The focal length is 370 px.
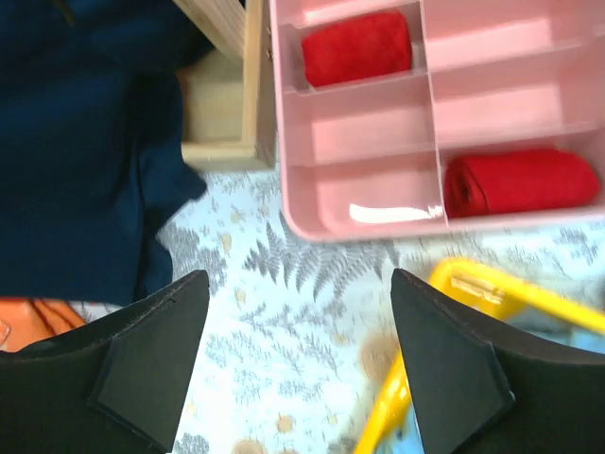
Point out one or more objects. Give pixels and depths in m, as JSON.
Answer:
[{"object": "tray", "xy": [364, 184], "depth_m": 0.350}]

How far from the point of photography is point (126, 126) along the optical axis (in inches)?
13.29

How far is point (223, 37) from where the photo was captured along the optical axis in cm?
30.9

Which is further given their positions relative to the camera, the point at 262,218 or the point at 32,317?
the point at 32,317

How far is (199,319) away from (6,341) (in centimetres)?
42.9

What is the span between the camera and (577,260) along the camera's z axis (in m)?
0.30

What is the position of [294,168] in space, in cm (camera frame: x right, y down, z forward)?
(-0.7, -5.0, 30.2)

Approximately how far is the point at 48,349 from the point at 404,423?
286mm

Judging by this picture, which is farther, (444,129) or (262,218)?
(262,218)

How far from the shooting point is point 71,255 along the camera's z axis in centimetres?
32.0

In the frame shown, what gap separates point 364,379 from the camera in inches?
13.55

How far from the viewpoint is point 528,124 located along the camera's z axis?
1.037ft

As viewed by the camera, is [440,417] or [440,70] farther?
[440,70]

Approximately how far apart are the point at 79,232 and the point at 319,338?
0.24m

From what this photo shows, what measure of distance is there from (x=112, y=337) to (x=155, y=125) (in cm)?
32.6

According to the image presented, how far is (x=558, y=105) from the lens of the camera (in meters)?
0.31

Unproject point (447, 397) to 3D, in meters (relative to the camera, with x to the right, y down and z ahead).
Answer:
(0.036, 0.042, 0.093)

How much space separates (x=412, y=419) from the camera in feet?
0.95
